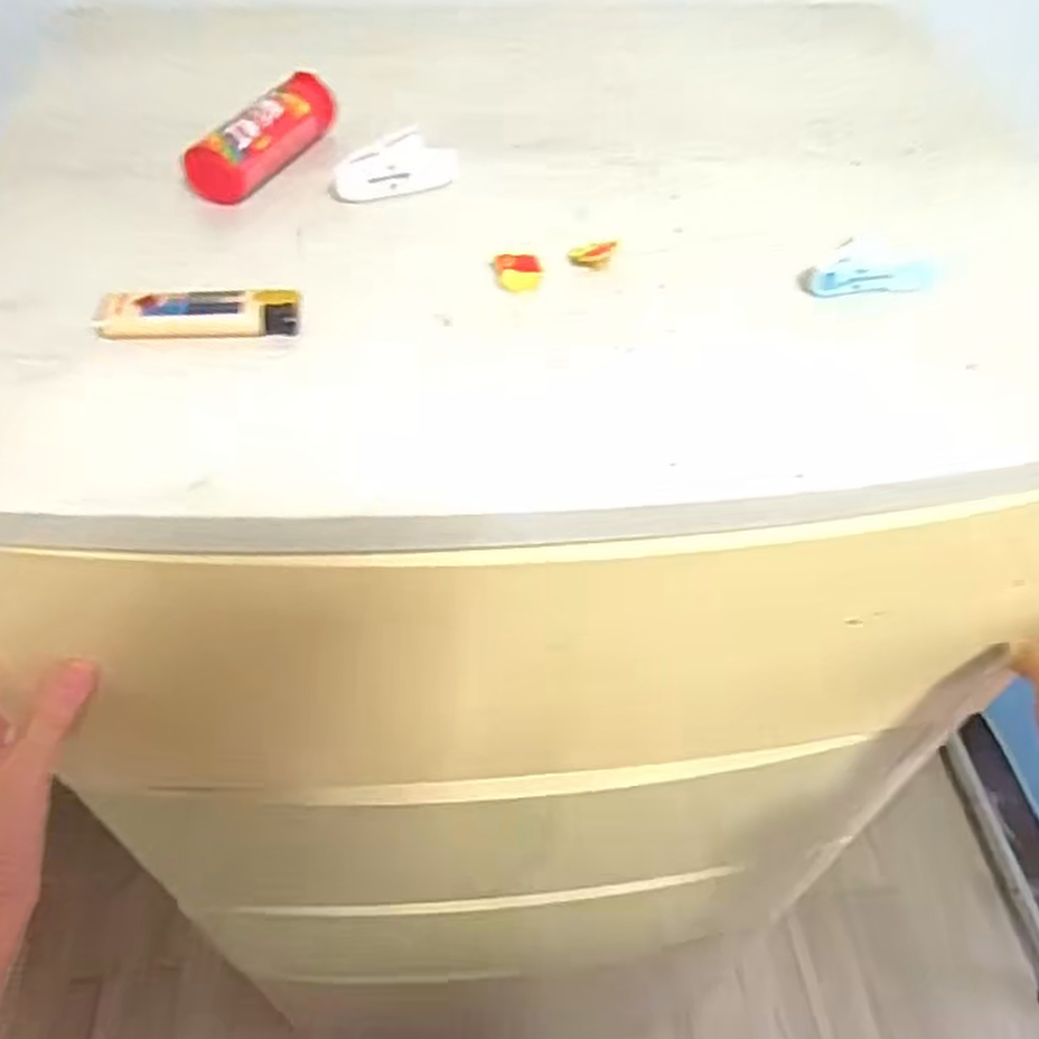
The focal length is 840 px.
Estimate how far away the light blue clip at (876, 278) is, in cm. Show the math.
Edges: (800, 282), (935, 272)
Real span ≈ 6.2 cm
Span in the image = sqrt((935 - 800)^2 + (282 - 272)^2) = 135 px
Depth = focal length * real span / span in the image = 840 * 6.2 / 135 = 38.6 cm
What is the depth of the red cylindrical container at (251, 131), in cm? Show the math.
Edges: (192, 191), (332, 91)
Real span ≈ 9.0 cm
Span in the image = sqrt((332 - 192)^2 + (191 - 91)^2) = 172 px
Depth = focal length * real span / span in the image = 840 * 9.0 / 172 = 44.0 cm
